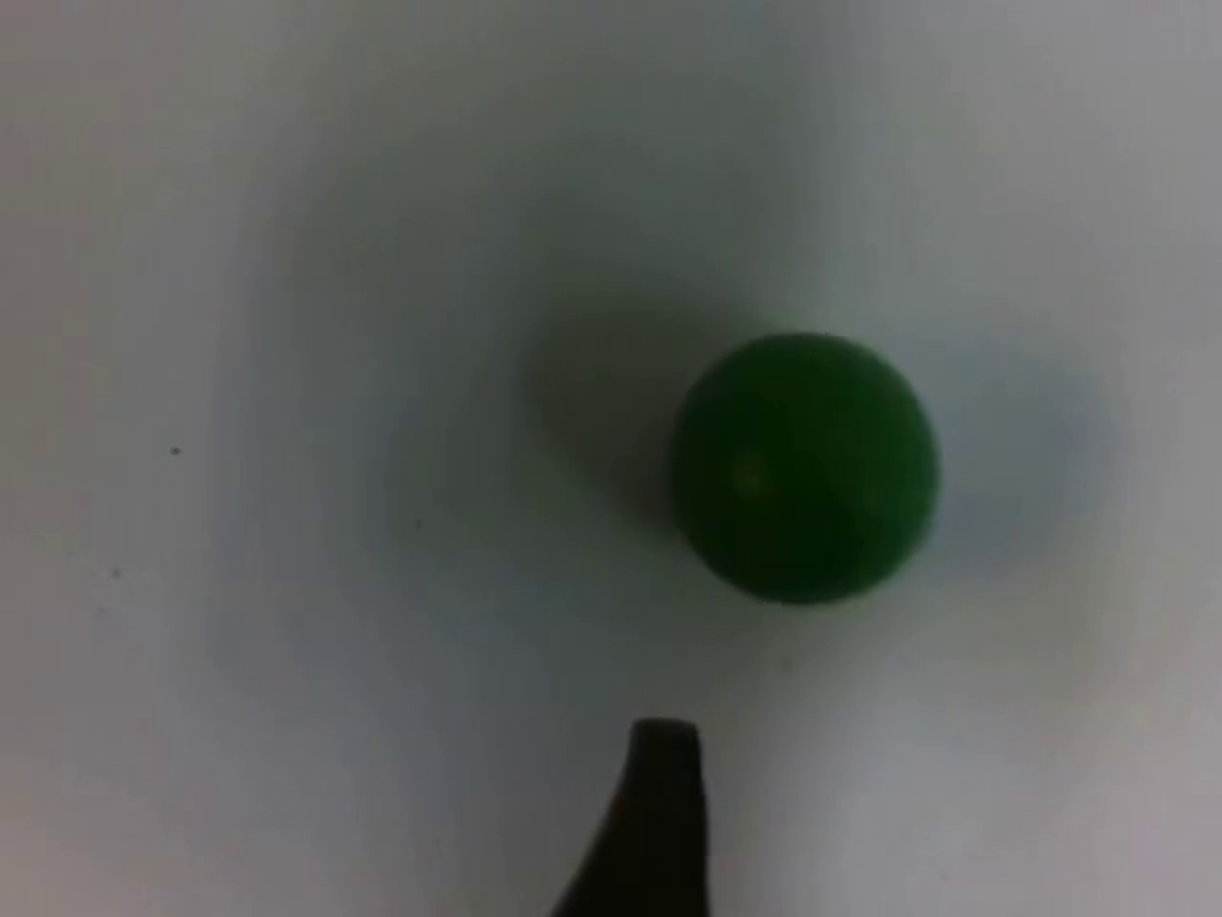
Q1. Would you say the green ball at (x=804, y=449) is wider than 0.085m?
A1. No.

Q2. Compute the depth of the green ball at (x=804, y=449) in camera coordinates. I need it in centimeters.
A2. 17.0

